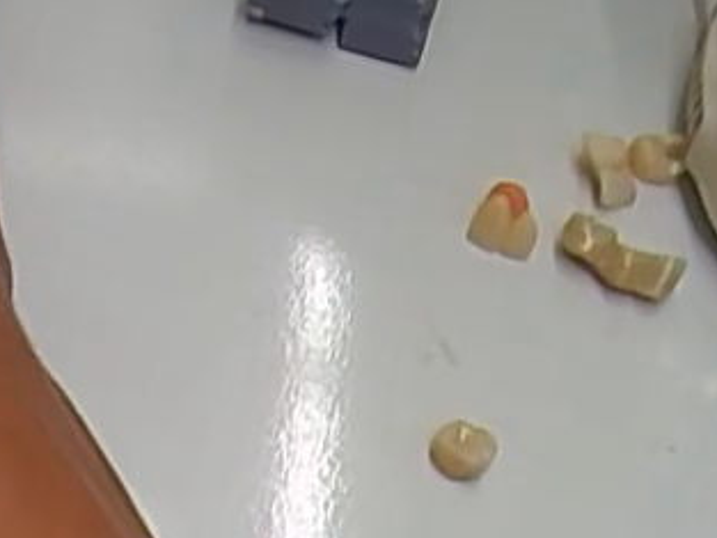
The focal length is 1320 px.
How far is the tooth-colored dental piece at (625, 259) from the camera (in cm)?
28.3
